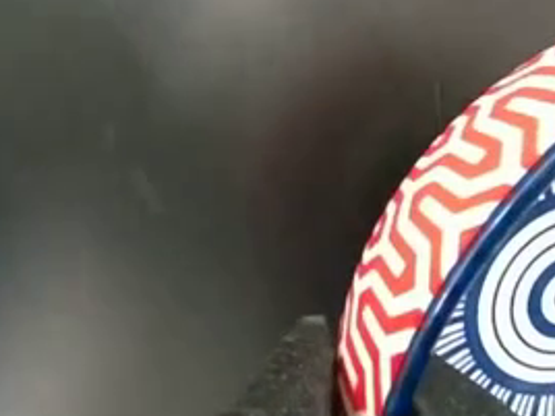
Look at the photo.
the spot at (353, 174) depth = 153 millimetres
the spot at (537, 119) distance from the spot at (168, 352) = 103 millimetres
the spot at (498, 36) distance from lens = 154 millimetres
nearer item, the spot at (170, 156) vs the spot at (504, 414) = the spot at (504, 414)
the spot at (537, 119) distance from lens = 79 millimetres
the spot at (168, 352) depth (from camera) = 154 millimetres
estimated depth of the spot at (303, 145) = 149 millimetres
